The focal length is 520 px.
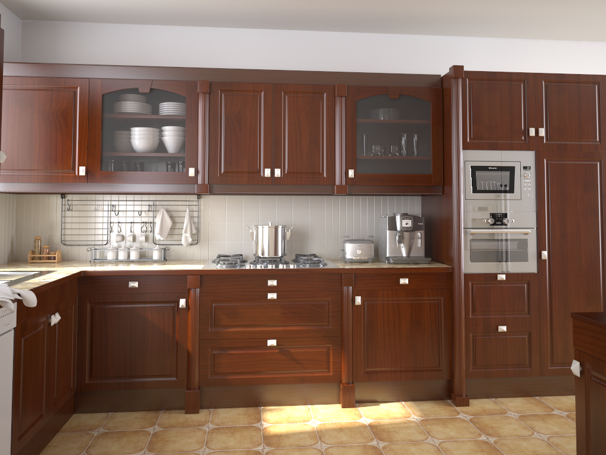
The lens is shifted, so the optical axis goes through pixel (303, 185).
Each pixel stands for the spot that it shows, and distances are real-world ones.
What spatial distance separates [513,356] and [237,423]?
172cm

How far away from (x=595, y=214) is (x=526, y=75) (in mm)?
978

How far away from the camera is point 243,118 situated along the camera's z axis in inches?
127

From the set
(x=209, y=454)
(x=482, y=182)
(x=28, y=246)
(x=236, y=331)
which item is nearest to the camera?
(x=209, y=454)

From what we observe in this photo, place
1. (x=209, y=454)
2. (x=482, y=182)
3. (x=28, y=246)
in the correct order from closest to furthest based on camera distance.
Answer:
(x=209, y=454), (x=482, y=182), (x=28, y=246)

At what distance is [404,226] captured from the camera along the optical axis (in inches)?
134

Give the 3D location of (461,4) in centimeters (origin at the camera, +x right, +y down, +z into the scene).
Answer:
(100, -114, 328)

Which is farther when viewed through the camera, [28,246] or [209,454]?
[28,246]

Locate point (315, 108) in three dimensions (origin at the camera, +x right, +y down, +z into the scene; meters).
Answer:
(0.08, -0.48, 3.28)

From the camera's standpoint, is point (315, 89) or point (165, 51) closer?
point (315, 89)

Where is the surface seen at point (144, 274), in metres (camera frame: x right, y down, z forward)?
(-0.90, 0.50, 2.97)

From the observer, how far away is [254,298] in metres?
3.07

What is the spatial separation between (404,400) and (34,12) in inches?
134

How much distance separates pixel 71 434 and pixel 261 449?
3.29ft

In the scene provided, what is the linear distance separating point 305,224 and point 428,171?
3.08 ft

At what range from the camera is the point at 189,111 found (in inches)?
126

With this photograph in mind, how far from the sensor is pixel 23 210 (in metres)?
3.51

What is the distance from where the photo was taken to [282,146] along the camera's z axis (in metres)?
3.25

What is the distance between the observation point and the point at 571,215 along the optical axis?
3299mm

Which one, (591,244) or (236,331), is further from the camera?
(591,244)

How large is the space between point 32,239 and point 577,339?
3.25 metres

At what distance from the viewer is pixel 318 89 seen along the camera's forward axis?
10.8 feet

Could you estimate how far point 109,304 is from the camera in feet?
9.82
